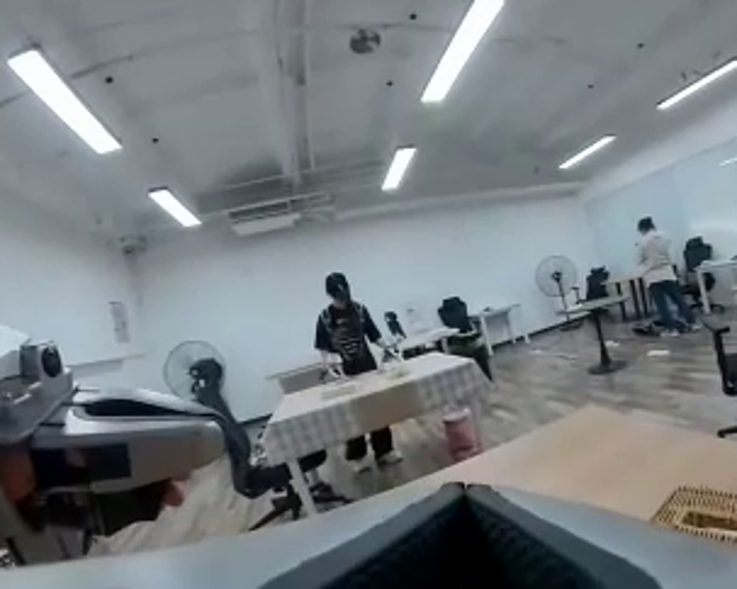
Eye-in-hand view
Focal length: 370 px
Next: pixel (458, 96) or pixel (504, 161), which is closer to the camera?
Pixel (458, 96).
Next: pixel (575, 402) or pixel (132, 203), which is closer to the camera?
Pixel (575, 402).
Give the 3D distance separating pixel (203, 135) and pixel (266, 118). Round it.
0.7 meters.
